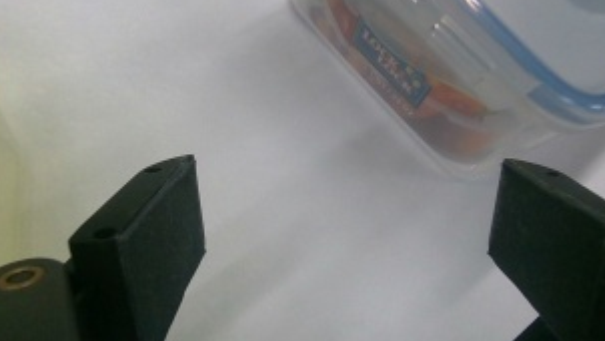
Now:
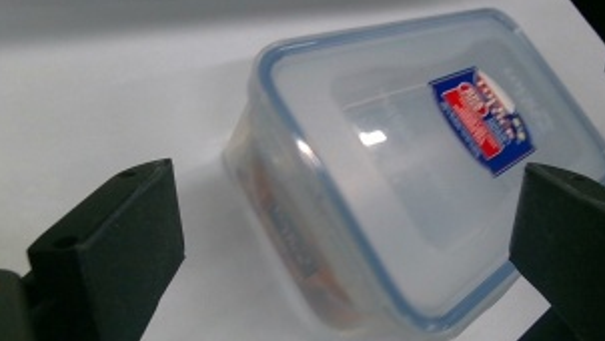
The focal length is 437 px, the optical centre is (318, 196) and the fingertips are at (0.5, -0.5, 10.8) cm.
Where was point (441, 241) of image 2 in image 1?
[601, 5]
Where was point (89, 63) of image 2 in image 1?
out of view
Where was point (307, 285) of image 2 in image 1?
[419, 117]
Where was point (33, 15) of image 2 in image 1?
out of view
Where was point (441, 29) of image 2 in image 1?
out of view
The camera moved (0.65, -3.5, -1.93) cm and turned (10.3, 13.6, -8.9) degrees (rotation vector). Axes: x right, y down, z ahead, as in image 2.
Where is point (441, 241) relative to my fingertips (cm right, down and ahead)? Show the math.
Same point in image 1: (601, 5)
Lens distortion: small
Without the rotation = (601, 5) rotated by (-10.3, -13.6, 8.9) degrees = (478, 139)
Parallax in y = 139 − 241 = -102 px
Pixels from centre = 139 − 196 = -57 px
Depth = (focal length × move down − pixels from centre × move ahead) / parallax = (437 × (-3.5) − (-57) × (-1.93)) / (-102) = (-1529.5 − 110.01) / (-102) = -1639.51 / (-102) = 16.1 cm
Right of the camera = (x − centre x) × depth / focal length = (441 − 318) × 16.1 / 437 = 4.5 cm
Down from the camera = (y − centre y) × depth / focal length = (241 − 196) × 16.1 / 437 = 1.7 cm
From the fingertips = (right, down, depth) − fingertips = (4.5, 1.7, 16.1) − (0.5, -0.5, 10.8) = (4.0, 2.2, 5.3) cm
Between the fingers? no
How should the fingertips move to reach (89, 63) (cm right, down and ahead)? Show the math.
Same point in image 1: out of view, so can't triangulate
Depth by eye ≈ 20.3 cm
Right of the camera ≈ -10.8 cm
Down from the camera ≈ -6.3 cm
From the fingertips = (right, down, depth) − fingertips = (-10.8, -6.3, 20.3) − (0.5, -0.5, 10.8) = (-11.3, -5.8, 9.5) cm
Between the fingers? no
